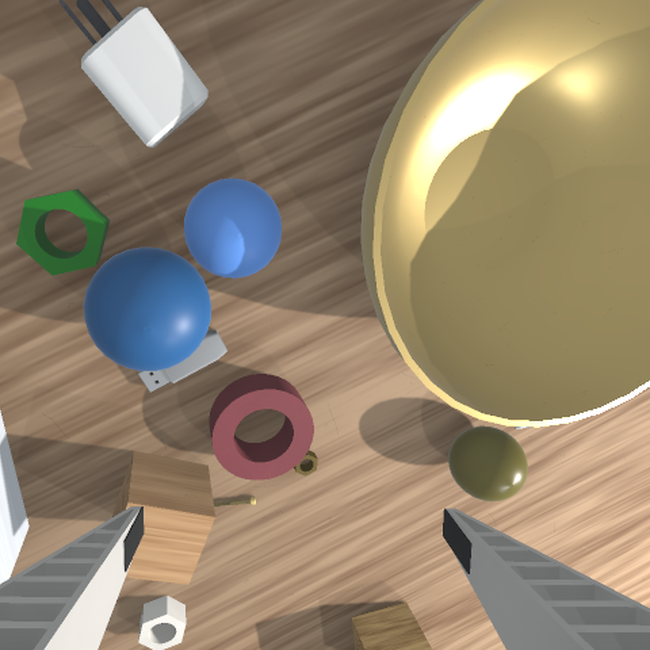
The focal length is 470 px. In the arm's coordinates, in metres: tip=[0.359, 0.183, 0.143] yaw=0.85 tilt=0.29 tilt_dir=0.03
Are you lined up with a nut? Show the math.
Nut: pixel (308, 466)
Going straight down, the gripper lands at: (251, 401)
Gap right in the image: about 0.036 m
Gap up in the image: about -0.055 m
Image right, in the arm's axes = (cos(yaw), sin(yaw)) = (cos(0.85), sin(0.85)) = (0.660, 0.751)
Image up, in the arm's axes = (-sin(yaw), cos(yaw)) = (-0.751, 0.660)
Move = gap right * image right + gap up * image up = 0.036 * (0.660, 0.751) + (-0.055) * (-0.751, 0.660) = (0.065, -0.009) m
Target = tip + move = (0.359, 0.183) + (0.065, -0.009) = (0.424, 0.174) m
Length of the move = sqrt(0.065^2 + (-0.009)^2) = 0.066 m
Lined up (within 0.02 m)? 0.066 >= 0.02, so no
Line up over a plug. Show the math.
Plug: pixel (190, 366)
Going straight down, the gripper lands at: (251, 401)
Gap right in the image: about -0.029 m
Gap up in the image: about 0.017 m
Image right, in the arm's axes = (cos(yaw), sin(yaw)) = (cos(0.85), sin(0.85)) = (0.660, 0.751)
Image up, in the arm's axes = (-sin(yaw), cos(yaw)) = (-0.751, 0.660)
Move = gap right * image right + gap up * image up = -0.029 * (0.660, 0.751) + 0.017 * (-0.751, 0.660) = (-0.032, -0.011) m
Target = tip + move = (0.359, 0.183) + (-0.032, -0.011) = (0.327, 0.172) m
Length of the move = sqrt((-0.032)^2 + (-0.011)^2) = 0.034 m
Lined up to begin with (within 0.02 m)? 0.034 >= 0.02, so no
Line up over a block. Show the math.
Block: pixel (168, 515)
Going straight down, the gripper lands at: (251, 401)
Gap right in the image: about -0.044 m
Gap up in the image: about -0.044 m
Image right, in the arm's axes = (cos(yaw), sin(yaw)) = (cos(0.85), sin(0.85)) = (0.660, 0.751)
Image up, in the arm's axes = (-sin(yaw), cos(yaw)) = (-0.751, 0.660)
Move = gap right * image right + gap up * image up = -0.044 * (0.660, 0.751) + (-0.044) * (-0.751, 0.660) = (0.004, -0.062) m
Target = tip + move = (0.359, 0.183) + (0.004, -0.062) = (0.363, 0.121) m
Length of the move = sqrt(0.004^2 + (-0.062)^2) = 0.062 m
Lined up to begin with (within 0.02 m)? 0.062 >= 0.02, so no
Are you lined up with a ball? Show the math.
Ball: pixel (146, 309)
Going straight down, the gripper lands at: (251, 401)
Gap right in the image: about -0.046 m
Gap up in the image: about 0.061 m
Image right, in the arm's axes = (cos(yaw), sin(yaw)) = (cos(0.85), sin(0.85)) = (0.660, 0.751)
Image up, in the arm's axes = (-sin(yaw), cos(yaw)) = (-0.751, 0.660)
Move = gap right * image right + gap up * image up = -0.046 * (0.660, 0.751) + 0.061 * (-0.751, 0.660) = (-0.076, 0.006) m
Target = tip + move = (0.359, 0.183) + (-0.076, 0.006) = (0.283, 0.189) m
Length of the move = sqrt((-0.076)^2 + 0.006^2) = 0.076 m
Lined up (within 0.02 m)? 0.076 >= 0.02, so no
